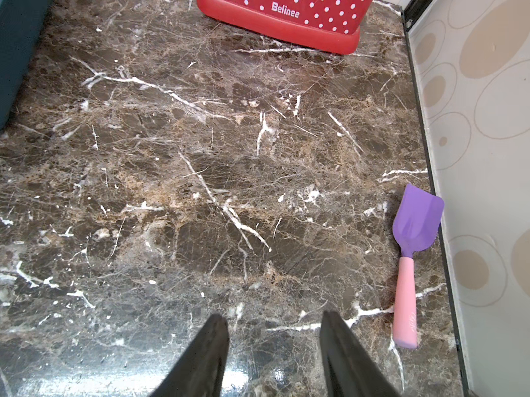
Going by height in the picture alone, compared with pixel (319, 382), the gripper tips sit higher.
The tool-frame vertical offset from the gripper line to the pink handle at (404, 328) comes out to 0.161 m down.
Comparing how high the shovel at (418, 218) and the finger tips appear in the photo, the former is higher.
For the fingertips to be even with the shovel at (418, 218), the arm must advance 0.212 m.
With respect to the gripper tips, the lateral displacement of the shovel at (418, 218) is 0.204 m right.
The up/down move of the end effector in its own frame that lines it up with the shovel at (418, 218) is 0.080 m down.
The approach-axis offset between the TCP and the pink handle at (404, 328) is 0.110 m.
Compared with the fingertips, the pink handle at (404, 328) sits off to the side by 0.154 m right.
